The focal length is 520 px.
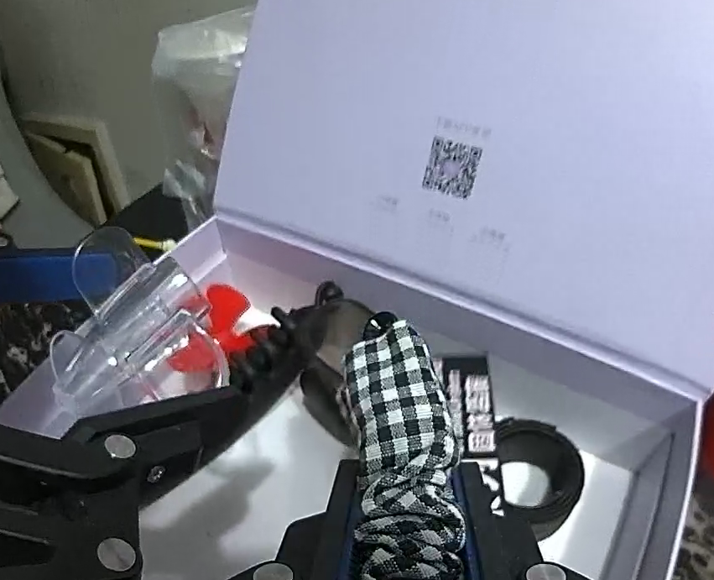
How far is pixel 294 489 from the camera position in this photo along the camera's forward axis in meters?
0.192

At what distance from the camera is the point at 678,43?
129 millimetres

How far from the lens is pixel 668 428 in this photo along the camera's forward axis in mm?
157

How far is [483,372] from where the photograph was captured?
6.89 inches

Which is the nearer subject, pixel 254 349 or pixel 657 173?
pixel 657 173

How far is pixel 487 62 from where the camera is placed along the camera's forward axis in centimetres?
16.4

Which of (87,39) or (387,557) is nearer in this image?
(387,557)

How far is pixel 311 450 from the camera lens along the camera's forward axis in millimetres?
205

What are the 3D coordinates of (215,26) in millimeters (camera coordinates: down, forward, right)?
(-133, 230, -73)

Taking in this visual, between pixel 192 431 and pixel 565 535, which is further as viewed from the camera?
pixel 565 535

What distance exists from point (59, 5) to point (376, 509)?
89.4cm

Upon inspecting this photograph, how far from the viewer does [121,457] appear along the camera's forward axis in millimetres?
95

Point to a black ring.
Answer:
(538, 481)

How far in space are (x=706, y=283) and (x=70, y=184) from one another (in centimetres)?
99.5

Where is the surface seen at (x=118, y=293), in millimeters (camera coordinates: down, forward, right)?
(0, 145, -72)

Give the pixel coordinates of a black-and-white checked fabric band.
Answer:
(403, 523)

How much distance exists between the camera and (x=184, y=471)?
0.115m

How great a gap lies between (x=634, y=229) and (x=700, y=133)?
0.040m

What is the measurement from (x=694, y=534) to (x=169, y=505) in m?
0.218
